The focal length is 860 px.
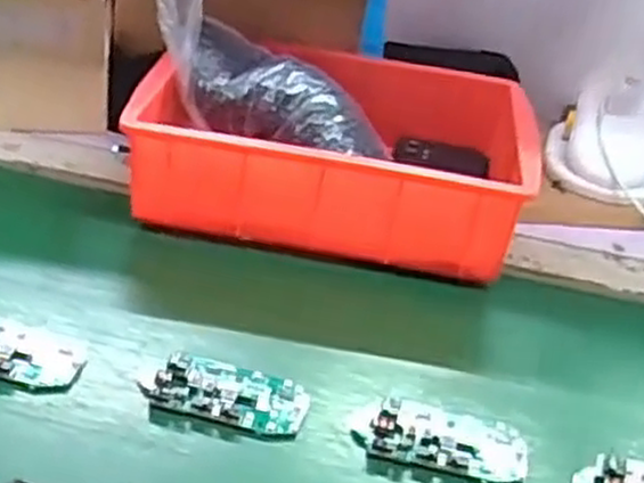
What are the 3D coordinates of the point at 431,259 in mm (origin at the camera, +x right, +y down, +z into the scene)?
(77, 12, 609)

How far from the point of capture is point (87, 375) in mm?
515

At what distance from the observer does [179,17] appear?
0.659 m

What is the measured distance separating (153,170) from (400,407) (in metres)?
0.241

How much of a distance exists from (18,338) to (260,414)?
15.7cm

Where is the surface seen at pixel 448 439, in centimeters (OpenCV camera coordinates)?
(7.3, 11.4, 50.3)

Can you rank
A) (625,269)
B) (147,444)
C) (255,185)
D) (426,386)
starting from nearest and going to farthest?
1. (147,444)
2. (426,386)
3. (255,185)
4. (625,269)

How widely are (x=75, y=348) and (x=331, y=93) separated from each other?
0.269m

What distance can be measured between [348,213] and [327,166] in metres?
0.036

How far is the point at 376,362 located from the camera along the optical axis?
568mm

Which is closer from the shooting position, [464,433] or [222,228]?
[464,433]

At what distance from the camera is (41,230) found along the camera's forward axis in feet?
2.175

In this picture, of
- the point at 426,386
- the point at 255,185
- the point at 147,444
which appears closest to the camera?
the point at 147,444

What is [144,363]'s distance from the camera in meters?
0.527

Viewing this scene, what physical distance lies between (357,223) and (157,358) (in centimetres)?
17.2

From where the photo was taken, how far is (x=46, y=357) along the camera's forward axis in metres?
0.517

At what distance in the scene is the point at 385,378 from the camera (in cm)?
54.6

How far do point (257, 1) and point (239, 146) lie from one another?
17.4 cm

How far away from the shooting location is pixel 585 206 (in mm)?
744

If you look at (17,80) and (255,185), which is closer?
(255,185)

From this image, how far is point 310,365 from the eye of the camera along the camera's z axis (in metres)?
0.548

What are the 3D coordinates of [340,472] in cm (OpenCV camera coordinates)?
(1.0, 12.8, 48.0)
